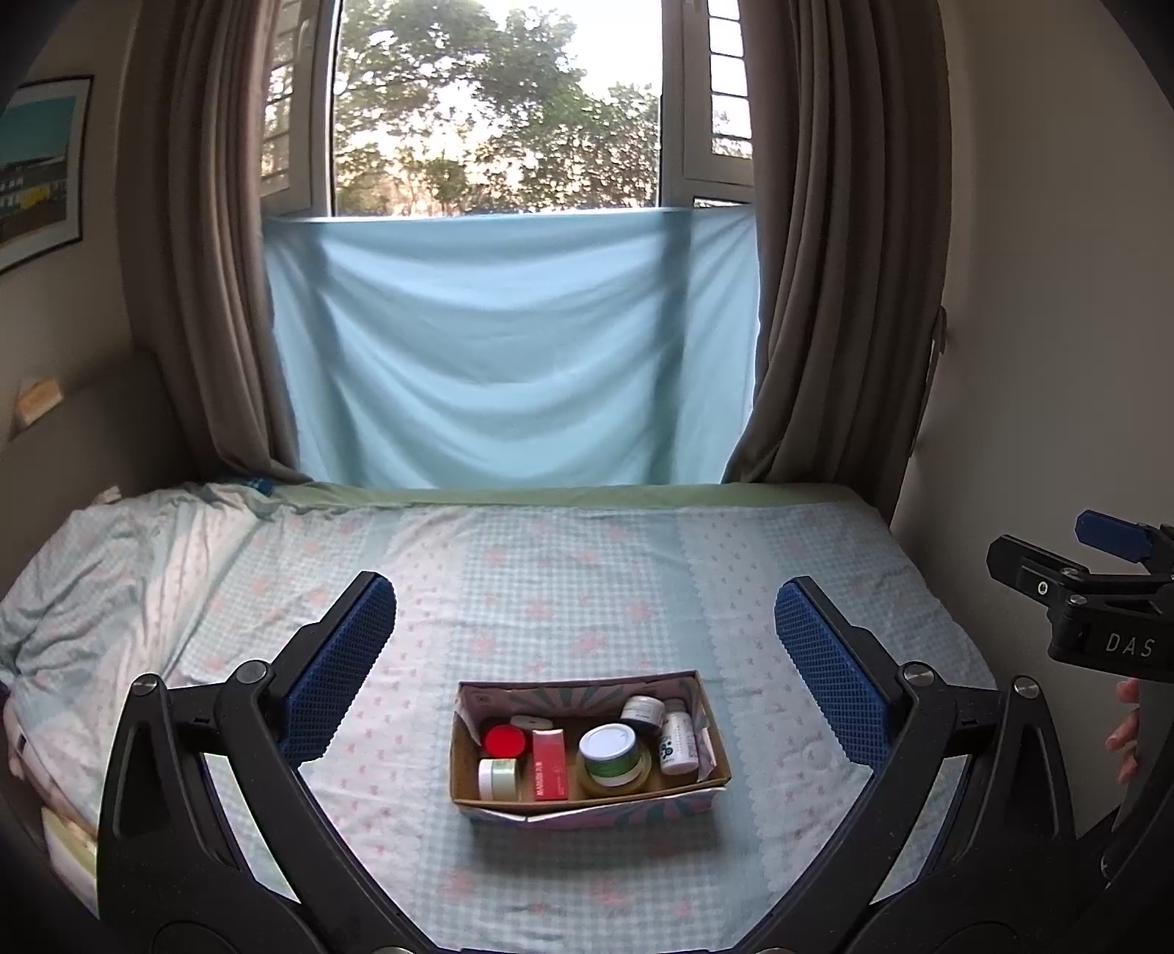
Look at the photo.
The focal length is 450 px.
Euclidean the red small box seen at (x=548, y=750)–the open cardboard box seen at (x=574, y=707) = 3.0 inches
